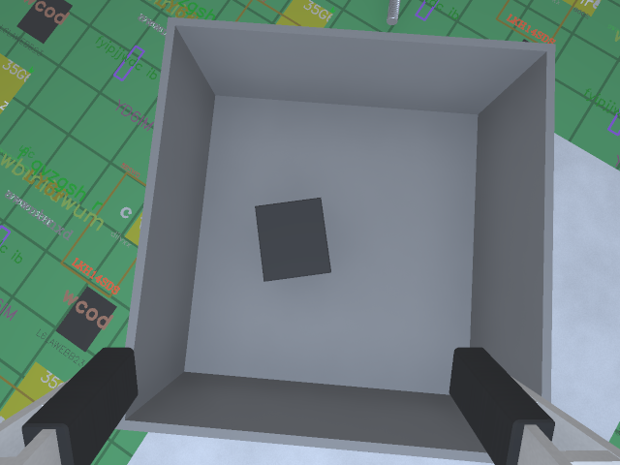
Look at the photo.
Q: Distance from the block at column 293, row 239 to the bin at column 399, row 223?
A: Straight line: 8.1 cm.
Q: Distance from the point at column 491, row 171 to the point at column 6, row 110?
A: Straight line: 33.9 cm.
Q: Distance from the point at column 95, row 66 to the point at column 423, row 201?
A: Straight line: 25.6 cm.
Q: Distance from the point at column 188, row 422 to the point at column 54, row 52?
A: Straight line: 27.4 cm.
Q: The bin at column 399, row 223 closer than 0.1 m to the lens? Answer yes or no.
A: No.
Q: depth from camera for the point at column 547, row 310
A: The camera is 15.6 cm from the point at column 547, row 310.
